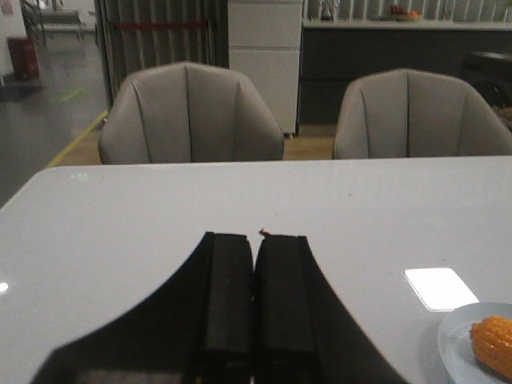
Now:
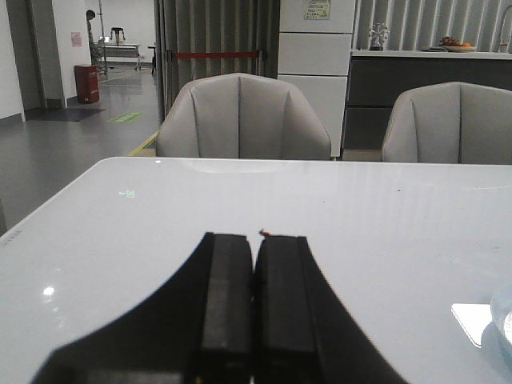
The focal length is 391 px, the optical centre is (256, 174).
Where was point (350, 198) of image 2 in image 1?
[302, 207]
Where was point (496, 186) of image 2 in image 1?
[441, 182]
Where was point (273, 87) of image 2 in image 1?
[222, 78]
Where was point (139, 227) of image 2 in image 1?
[82, 262]
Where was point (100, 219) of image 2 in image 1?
[38, 254]
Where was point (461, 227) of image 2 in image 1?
[408, 235]
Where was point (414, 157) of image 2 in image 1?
[364, 147]
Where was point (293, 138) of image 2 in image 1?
[245, 132]
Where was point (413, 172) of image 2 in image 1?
[363, 169]
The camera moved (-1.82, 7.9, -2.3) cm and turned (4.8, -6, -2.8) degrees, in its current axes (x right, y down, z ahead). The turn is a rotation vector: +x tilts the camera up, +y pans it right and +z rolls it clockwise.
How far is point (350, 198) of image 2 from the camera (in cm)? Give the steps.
Match in image 1: (302, 207)
Lens distortion: small
Corrected for the turn = (302, 207) rotated by (-4.8, 6, 2.8) degrees = (342, 245)
Disparity in y = 245 - 198 = 47 px
Pixels from centre = 245 - 174 = 71 px
Depth = (focal length × move down - pixels from centre × move ahead) / disparity = (391 × 7.9 - 71 × (-2.3)) / 47 = (3088.9 - (-163.3)) / 47 = 3252.2 / 47 = 69.2 cm
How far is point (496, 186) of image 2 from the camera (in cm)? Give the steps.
Match in image 1: (441, 182)
Lens distortion: small
Corrected for the turn = (441, 182) rotated by (-4.8, 6, 2.8) degrees = (494, 227)
Disparity in y = 227 - 186 = 41 px
Pixels from centre = 227 - 174 = 53 px
Depth = (focal length × move down - pixels from centre × move ahead) / disparity = (391 × 7.9 - 53 × (-2.3)) / 41 = (3088.9 - (-121.9)) / 41 = 3210.8 / 41 = 78.3 cm
